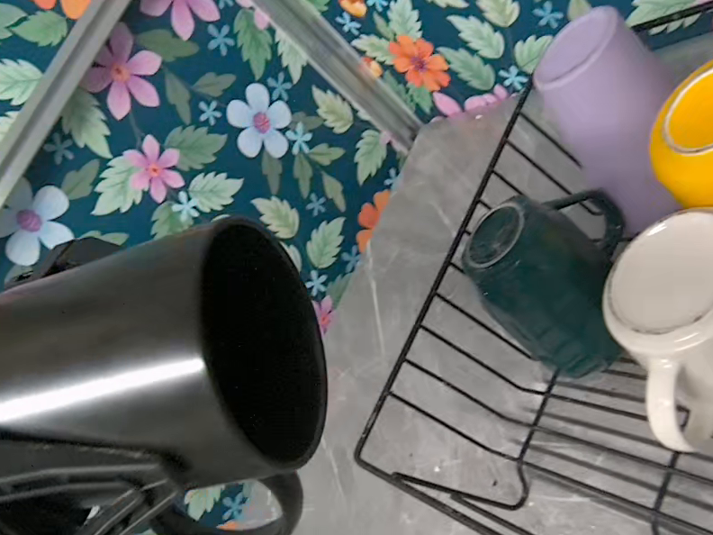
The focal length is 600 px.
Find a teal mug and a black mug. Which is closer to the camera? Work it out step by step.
Teal mug: at (534, 264), depth ~ 36.5 cm
Black mug: at (156, 349), depth ~ 16.7 cm
Compare the depths: 16.7 < 36.5
Closer: black mug
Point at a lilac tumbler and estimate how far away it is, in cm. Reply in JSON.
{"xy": [606, 87], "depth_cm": 37.2}
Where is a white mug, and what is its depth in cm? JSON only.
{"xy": [708, 316], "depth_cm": 28.8}
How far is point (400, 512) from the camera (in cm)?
54.0
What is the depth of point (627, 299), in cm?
32.5
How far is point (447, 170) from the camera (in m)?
0.747
